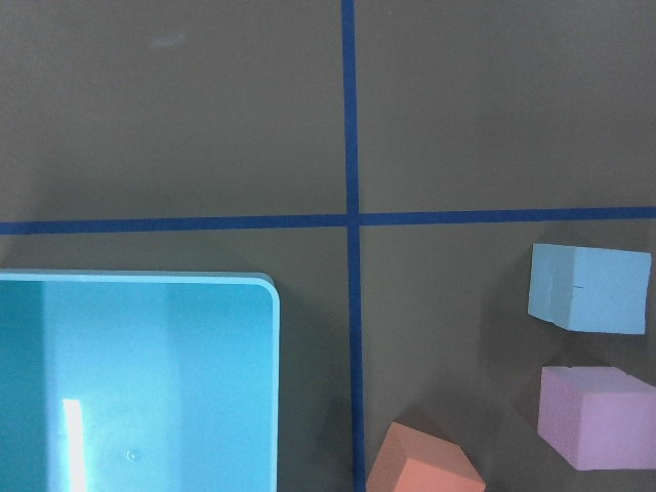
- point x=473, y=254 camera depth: 38.8 centimetres
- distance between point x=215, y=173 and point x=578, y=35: 30.8 centimetres
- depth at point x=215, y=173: 37.2 centimetres
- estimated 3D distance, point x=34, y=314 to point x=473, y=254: 35.0 centimetres
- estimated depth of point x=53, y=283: 36.9 centimetres
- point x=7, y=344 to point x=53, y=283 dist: 6.1 centimetres
